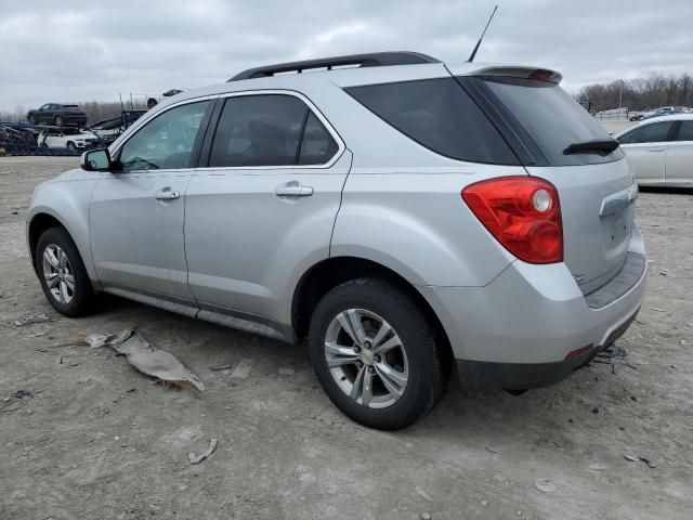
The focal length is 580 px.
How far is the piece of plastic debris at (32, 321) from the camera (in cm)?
465.6
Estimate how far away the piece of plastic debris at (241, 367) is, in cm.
371.9
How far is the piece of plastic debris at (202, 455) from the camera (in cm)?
276.0
